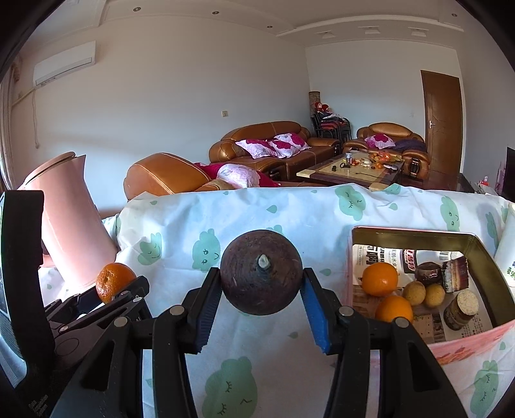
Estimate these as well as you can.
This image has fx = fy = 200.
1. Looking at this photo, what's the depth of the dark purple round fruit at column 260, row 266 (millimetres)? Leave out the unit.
94
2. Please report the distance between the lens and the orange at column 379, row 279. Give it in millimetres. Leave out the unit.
159
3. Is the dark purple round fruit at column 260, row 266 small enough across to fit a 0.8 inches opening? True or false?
false
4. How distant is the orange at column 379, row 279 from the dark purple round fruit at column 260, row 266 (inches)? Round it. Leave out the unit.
5
